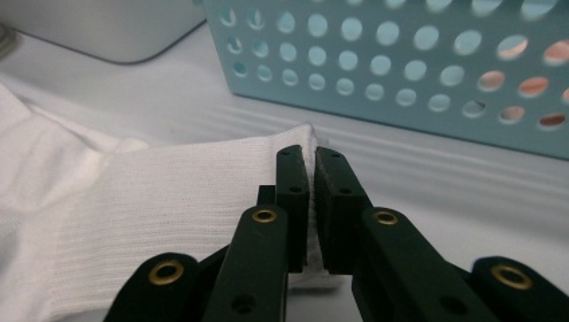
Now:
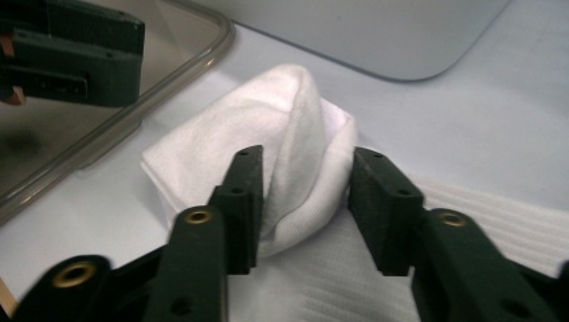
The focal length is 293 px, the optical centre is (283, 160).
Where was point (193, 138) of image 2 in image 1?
out of view
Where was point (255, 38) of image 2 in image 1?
[35, 43]
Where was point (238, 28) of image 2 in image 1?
[20, 35]
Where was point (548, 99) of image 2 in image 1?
[207, 68]
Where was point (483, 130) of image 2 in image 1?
[160, 89]
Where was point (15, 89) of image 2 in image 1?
moved
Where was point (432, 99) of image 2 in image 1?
[139, 74]
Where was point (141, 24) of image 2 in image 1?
out of view
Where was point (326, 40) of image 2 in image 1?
[68, 39]
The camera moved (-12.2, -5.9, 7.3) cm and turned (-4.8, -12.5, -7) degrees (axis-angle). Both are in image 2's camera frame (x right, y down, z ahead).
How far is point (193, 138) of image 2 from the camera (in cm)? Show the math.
Same point in image 1: out of view, so can't triangulate
Depth by eye ≈ 11.3 cm
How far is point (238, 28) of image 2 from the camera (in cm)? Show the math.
Same point in image 1: (20, 35)
Lens distortion: small
Corrected for the turn = (20, 35) rotated by (4.8, 12.5, 7) degrees = (126, 1)
Parallax in x = 126 - 238 = -112 px
Pixels from centre = 126 - 283 = -157 px
Depth = (focal length · move right - pixels from centre · move ahead) / parallax = (293 · (-12.2) - (-157) · 7.3) / (-112) = (-3574.6 - (-1146.1)) / (-112) = -2428.5 / (-112) = 21.7 cm
